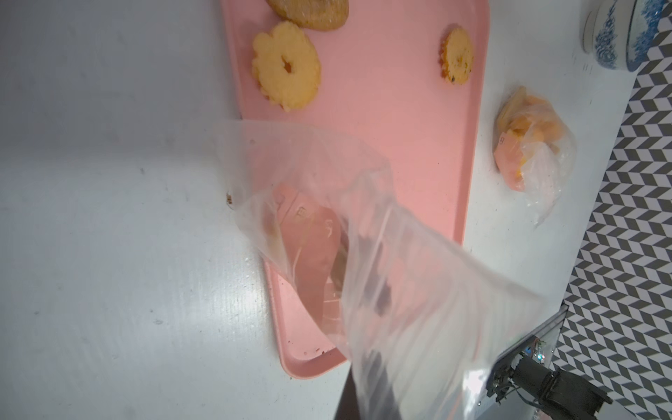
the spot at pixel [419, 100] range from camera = 21.7 cm
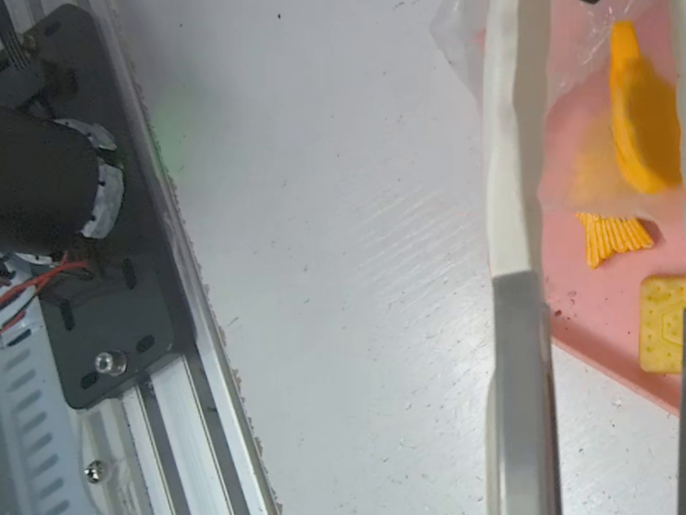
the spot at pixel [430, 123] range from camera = 29.4 cm
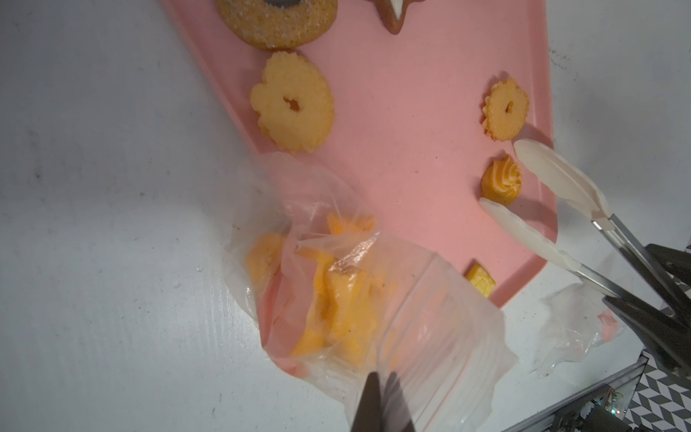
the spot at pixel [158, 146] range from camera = 12.9 cm
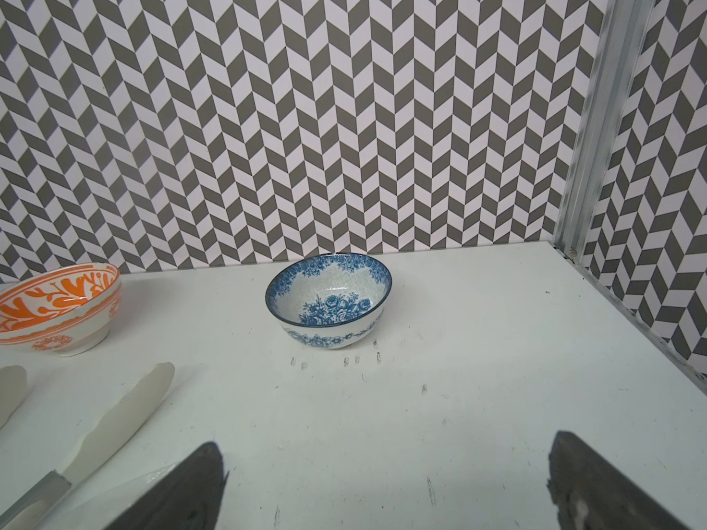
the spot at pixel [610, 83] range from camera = 36.8 cm
